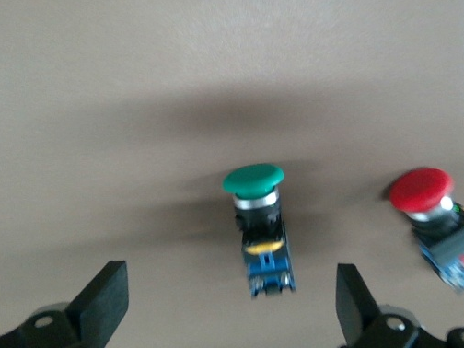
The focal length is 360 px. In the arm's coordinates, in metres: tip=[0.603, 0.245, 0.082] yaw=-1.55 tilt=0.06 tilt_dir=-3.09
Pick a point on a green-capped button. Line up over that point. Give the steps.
Green-capped button: pixel (251, 182)
Where the gripper would land: (240, 222)
Error right in the image ≈ 0.007 m
Error up in the image ≈ 0.025 m
Image right, in the arm's axes = (cos(yaw), sin(yaw)) = (cos(-1.55), sin(-1.55)) = (0.021, -1.000)
Image up, in the arm's axes = (-sin(yaw), cos(yaw)) = (1.000, 0.021)
Move = error right × image right + error up × image up = 0.007 × (0.021, -1.000) + 0.025 × (1.000, 0.021) = (0.025, -0.006) m
Target = tip + move = (0.603, 0.245) + (0.025, -0.006) = (0.628, 0.239) m
Distance to move = √(0.025² + (-0.006)²) = 0.026 m
Lined up to begin with (within 0.02 m)? 0.026 ≥ 0.02, so no
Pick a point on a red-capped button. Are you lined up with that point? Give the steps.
Red-capped button: pixel (421, 188)
Where the gripper would land: (240, 222)
Error right in the image ≈ 0.114 m
Error up in the image ≈ 0.019 m
Image right, in the arm's axes = (cos(yaw), sin(yaw)) = (cos(-1.55), sin(-1.55)) = (0.021, -1.000)
Image up, in the arm's axes = (-sin(yaw), cos(yaw)) = (1.000, 0.021)
Move = error right × image right + error up × image up = 0.114 × (0.021, -1.000) + 0.019 × (1.000, 0.021) = (0.021, -0.114) m
Target = tip + move = (0.603, 0.245) + (0.021, -0.114) = (0.624, 0.131) m
Distance to move = √(0.021² + (-0.114)²) = 0.116 m
Lined up (within 0.02 m)? 0.116 ≥ 0.02, so no
